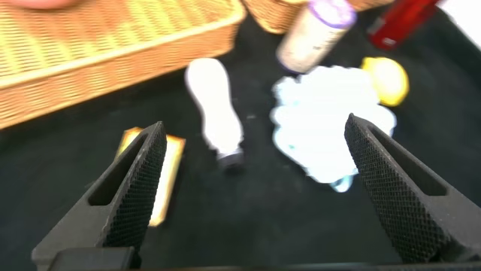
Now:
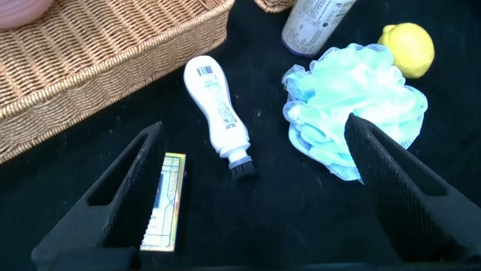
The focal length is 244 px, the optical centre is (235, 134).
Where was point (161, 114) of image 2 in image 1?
[164, 103]
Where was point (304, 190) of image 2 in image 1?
[283, 188]
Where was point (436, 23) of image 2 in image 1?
[411, 63]
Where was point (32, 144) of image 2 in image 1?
[43, 112]
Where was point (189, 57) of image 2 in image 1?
[196, 58]
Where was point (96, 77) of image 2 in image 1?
[113, 61]
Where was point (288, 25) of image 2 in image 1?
[284, 45]
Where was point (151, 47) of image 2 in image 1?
[164, 43]
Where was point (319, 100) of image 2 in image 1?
[305, 108]
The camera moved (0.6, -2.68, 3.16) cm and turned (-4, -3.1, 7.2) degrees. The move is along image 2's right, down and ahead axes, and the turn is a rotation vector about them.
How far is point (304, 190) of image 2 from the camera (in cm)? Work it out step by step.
Match in image 1: (283, 188)
Lens distortion: small
Corrected for the turn = (283, 188) rotated by (4, 3.1, -7.2) degrees = (302, 164)
Parallax in y = 164 - 190 = -26 px
Pixels from centre = 164 - 134 = 30 px
Depth = (focal length · move down - pixels from centre · move ahead) / parallax = (244 · (-2.68) - 30 · 3.16) / (-26) = (-653.92 - 94.8) / (-26) = -748.72 / (-26) = 28.8 cm
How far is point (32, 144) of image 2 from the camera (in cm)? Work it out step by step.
Match in image 1: (43, 112)
Lens distortion: small
Corrected for the turn = (43, 112) rotated by (4, 3.1, -7.2) degrees = (60, 119)
Parallax in x = 60 - 32 = 28 px
Pixels from centre = 60 - 235 = -175 px
Depth = (focal length · move right - pixels from centre · move ahead) / parallax = (244 · 0.6 - (-175) · 3.16) / 28 = (146.4 - (-553)) / 28 = 699.4 / 28 = 25.0 cm
